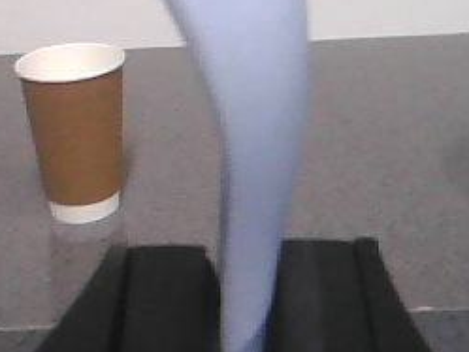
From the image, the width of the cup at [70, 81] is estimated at 6.9 centimeters.
